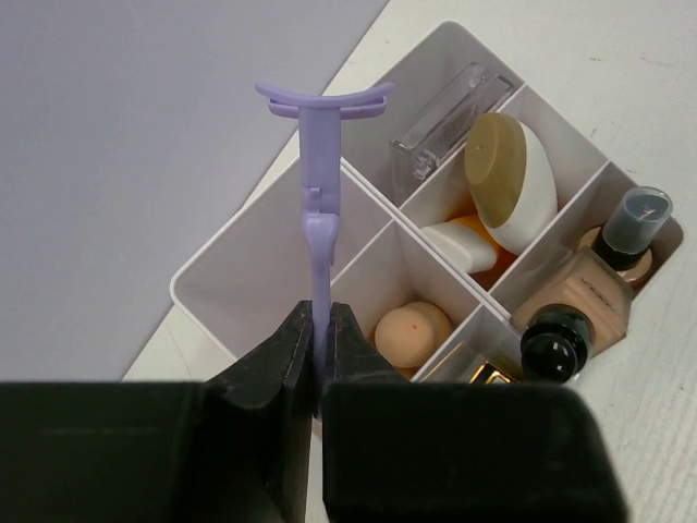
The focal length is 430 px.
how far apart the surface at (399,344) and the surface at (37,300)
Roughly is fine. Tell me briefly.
Best guess: 9 inches.
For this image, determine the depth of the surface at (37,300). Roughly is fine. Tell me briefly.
Somewhere near 10 inches.
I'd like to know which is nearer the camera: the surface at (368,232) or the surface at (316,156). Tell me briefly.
The surface at (316,156) is nearer the lens.
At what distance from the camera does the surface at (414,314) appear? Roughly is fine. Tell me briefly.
The surface at (414,314) sits about 9 inches away.
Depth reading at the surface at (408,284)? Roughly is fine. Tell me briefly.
Roughly 10 inches.
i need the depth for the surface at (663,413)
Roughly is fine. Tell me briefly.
About 9 inches.
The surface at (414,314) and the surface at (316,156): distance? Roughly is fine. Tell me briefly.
Roughly 6 inches.
